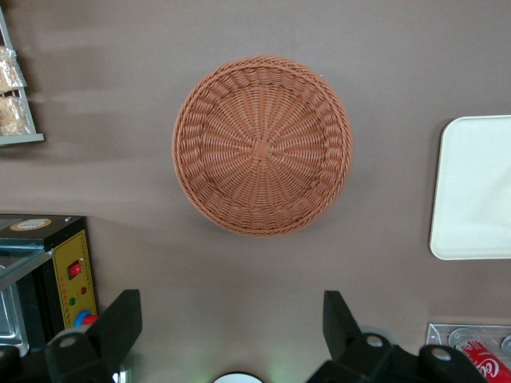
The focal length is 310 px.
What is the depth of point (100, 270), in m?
0.634
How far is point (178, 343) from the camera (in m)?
0.672
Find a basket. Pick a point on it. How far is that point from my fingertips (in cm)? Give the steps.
Where the fingertips would meet: at (234, 294), depth ≈ 16.3 cm
Basket: at (263, 141), depth ≈ 53.7 cm
Ahead = object depth - fingertip depth = 53.7 - 16.3 = 37.4 cm
Right of the fingertips ≈ 2.3 cm
Down from the fingertips ≈ -14.6 cm
Distance = √(ahead² + right² + down²) = √(37.4² + 2.3² + (-14.6)²) = 40.2 cm
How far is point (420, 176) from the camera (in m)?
0.556
